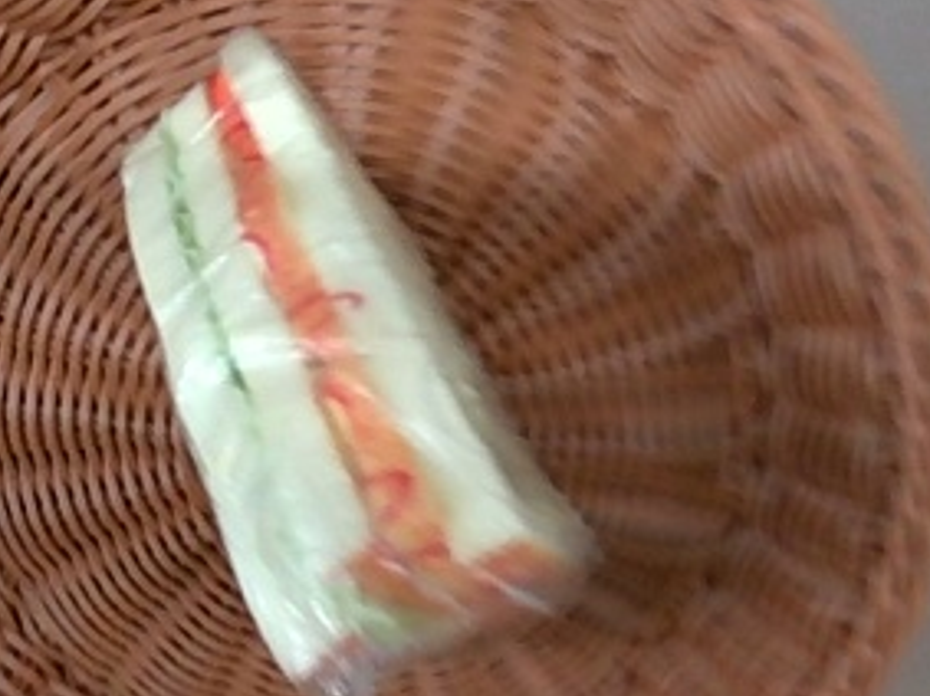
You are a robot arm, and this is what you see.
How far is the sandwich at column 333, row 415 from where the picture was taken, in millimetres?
Roughly 228 millimetres from the viewpoint.
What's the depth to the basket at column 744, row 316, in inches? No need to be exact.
12 inches or so.
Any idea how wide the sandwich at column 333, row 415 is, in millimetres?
55 millimetres, roughly.
